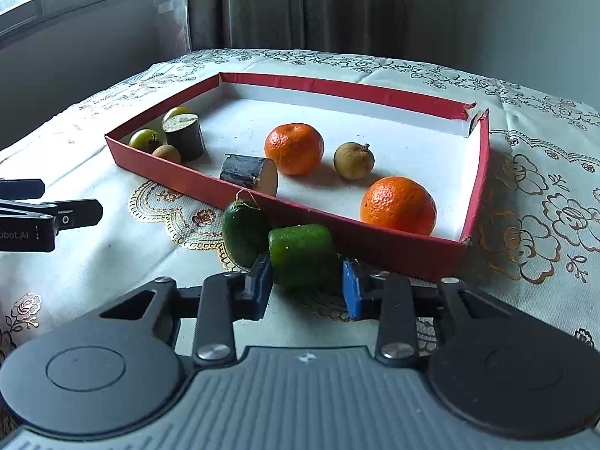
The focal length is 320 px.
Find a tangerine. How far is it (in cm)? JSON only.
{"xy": [293, 146], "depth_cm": 22.5}
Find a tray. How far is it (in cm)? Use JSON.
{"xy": [431, 140], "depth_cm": 27.6}
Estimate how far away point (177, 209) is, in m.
0.22
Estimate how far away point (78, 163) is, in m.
0.28
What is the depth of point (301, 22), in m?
0.86
